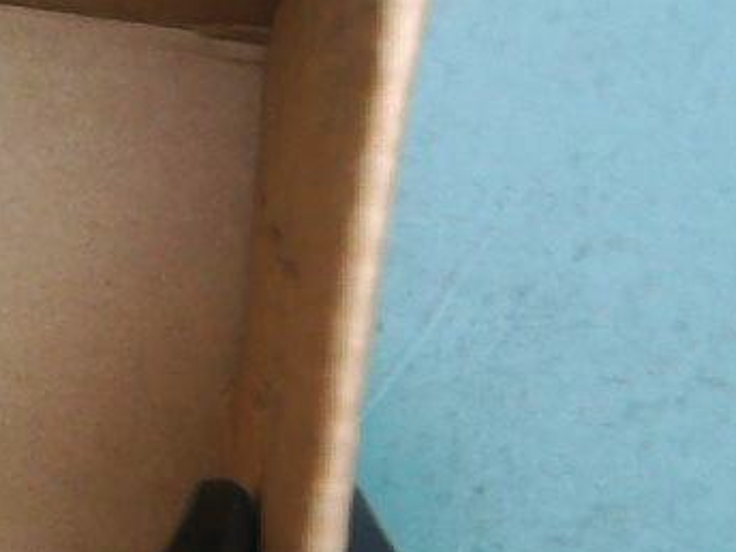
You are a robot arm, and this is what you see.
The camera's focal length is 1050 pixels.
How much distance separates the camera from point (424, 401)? Approx. 170mm.
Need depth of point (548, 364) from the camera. Approx. 173mm.
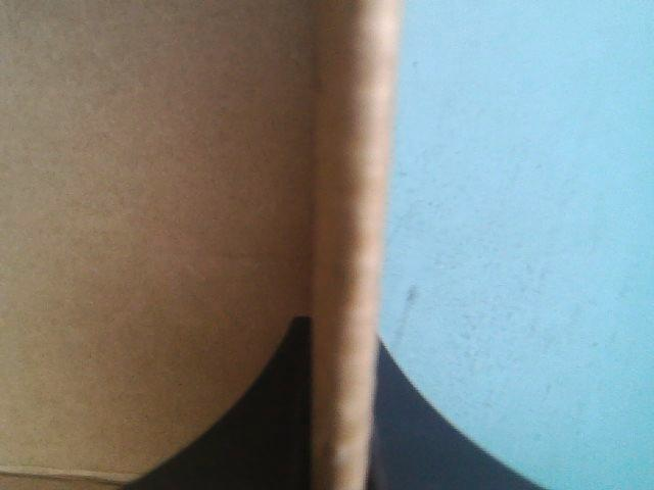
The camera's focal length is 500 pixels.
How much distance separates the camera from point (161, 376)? Approx. 159mm.
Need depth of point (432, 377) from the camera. Approx. 314mm.
